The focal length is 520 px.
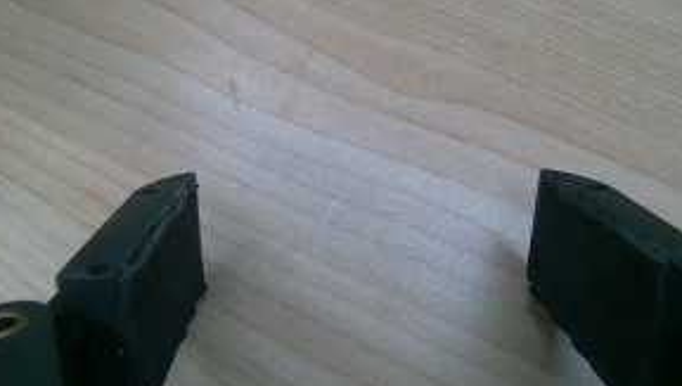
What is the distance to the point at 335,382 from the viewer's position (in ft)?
0.318

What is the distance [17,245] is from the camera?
10.7 centimetres

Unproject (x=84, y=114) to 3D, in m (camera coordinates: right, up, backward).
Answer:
(-0.063, 0.019, -0.123)

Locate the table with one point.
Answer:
(436, 62)

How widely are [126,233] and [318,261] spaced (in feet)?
0.154

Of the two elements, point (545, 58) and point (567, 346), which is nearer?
point (567, 346)

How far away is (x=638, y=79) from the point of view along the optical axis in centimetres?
13.3

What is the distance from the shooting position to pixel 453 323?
10.3cm

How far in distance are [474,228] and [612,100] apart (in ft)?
0.172

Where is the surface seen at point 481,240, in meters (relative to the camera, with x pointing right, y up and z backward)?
(0.030, -0.010, -0.111)

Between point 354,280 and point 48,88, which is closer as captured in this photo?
point 354,280

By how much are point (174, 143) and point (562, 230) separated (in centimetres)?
8.5

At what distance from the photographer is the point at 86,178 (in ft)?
0.377

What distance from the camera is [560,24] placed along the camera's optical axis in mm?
141

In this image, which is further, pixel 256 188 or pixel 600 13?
pixel 600 13

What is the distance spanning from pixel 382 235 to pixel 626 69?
80 mm

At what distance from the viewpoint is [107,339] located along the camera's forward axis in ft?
0.197

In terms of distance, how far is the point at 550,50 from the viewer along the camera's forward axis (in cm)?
13.7
